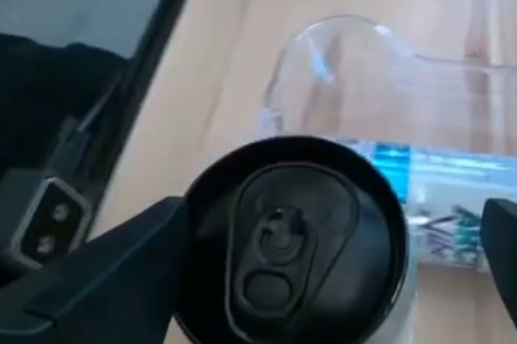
What would it take, sideways and vertically, for the arm to point at the can near 297,304? Use m. Round it. Number only. Use signs: + is right and down.

[-0.01, +0.01]

Camera-to-can near 297,304 range? Use m. Round it. Number only.

0.10

